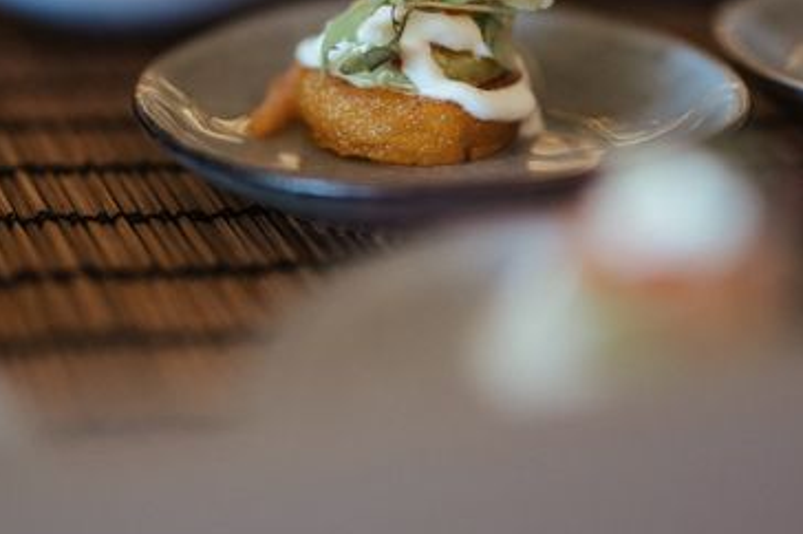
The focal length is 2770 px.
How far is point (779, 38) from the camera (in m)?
0.587
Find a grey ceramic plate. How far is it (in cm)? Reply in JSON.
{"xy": [453, 323], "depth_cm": 39.7}
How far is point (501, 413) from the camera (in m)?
0.380
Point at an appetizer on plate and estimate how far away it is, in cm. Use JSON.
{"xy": [638, 285], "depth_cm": 39.4}
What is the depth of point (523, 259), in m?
0.405
